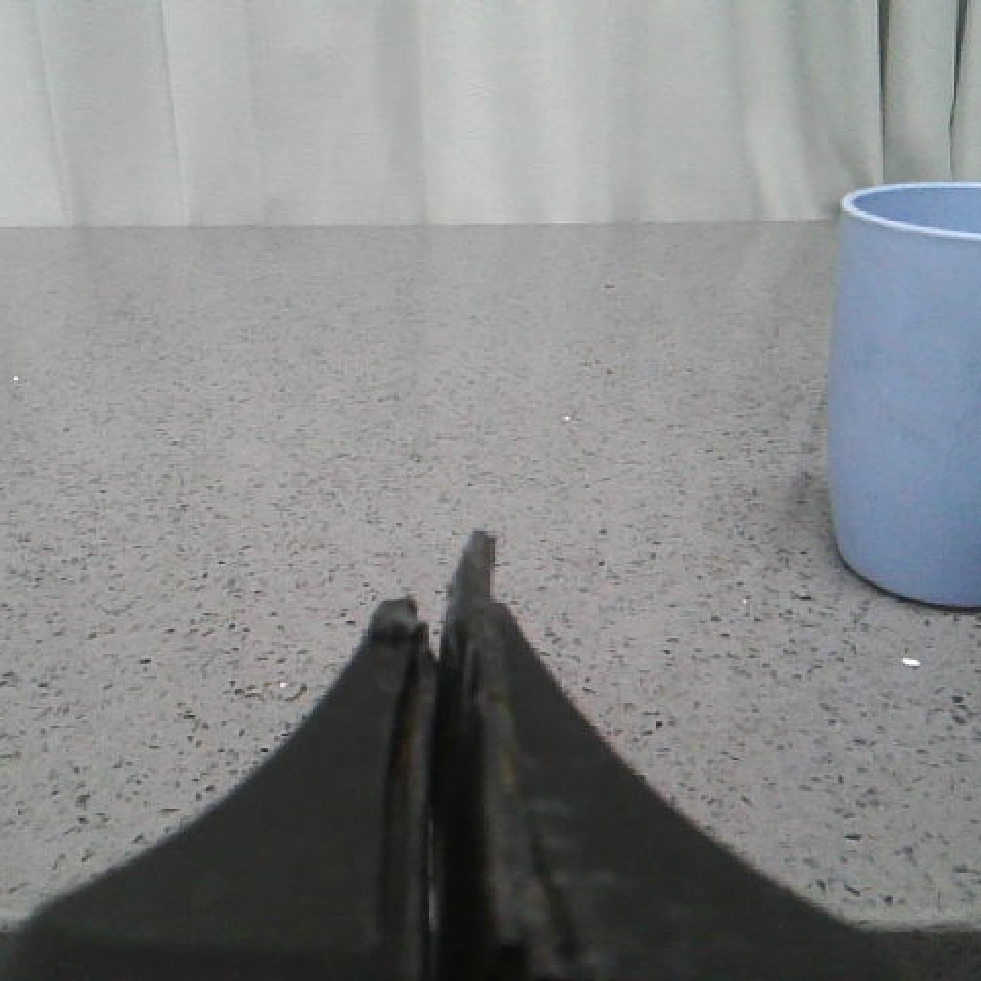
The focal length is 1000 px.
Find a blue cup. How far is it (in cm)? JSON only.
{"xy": [967, 362], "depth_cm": 24.3}
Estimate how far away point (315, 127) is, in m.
0.737
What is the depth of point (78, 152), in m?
0.747
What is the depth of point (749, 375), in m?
0.457
